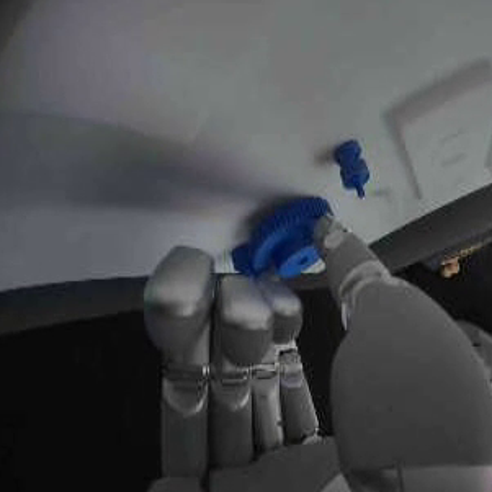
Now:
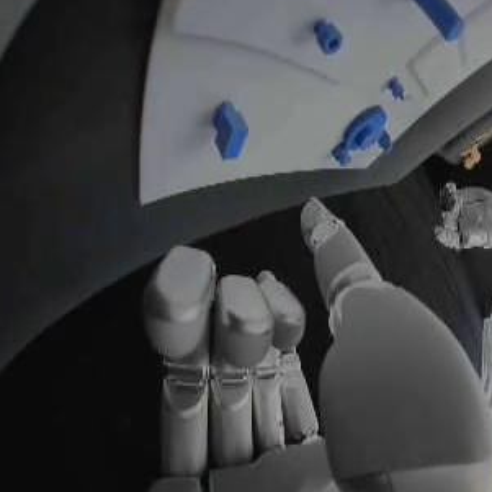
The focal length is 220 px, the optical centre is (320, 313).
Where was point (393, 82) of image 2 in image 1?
[347, 149]
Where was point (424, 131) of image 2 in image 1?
[405, 243]
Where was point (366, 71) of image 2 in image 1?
[258, 95]
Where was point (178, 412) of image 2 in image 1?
on the gripper
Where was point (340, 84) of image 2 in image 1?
[178, 126]
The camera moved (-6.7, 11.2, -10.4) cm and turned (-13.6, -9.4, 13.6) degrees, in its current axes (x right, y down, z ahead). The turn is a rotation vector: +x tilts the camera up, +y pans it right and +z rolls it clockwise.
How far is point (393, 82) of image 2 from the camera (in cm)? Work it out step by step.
Same point in image 1: (347, 149)
Lens distortion: too large to triangulate
Estimated depth ≈ 17.5 cm
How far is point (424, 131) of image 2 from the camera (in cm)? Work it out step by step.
Same point in image 1: (405, 243)
Lens distortion: too large to triangulate
Estimated depth ≈ 38.4 cm
